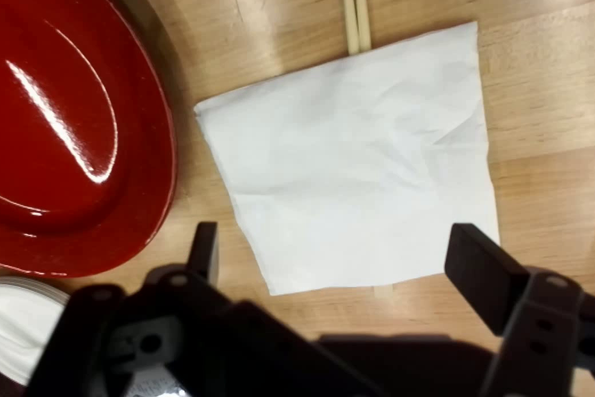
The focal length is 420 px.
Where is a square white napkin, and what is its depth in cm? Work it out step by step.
Location: (358, 168)
Edge pixels: (234, 210), (487, 138)
Size in the image = sqrt((487 - 234)**2 + (210 - 138)**2) = 263 px
True size ~ 16.8 cm
Depth = focal length * true size / size in the image = 420 * 16.8 / 263 = 26.8 cm
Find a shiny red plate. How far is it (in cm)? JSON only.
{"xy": [34, 129], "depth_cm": 31.5}
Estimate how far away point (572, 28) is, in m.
0.212
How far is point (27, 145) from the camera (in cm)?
32.4
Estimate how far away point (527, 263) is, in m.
0.283
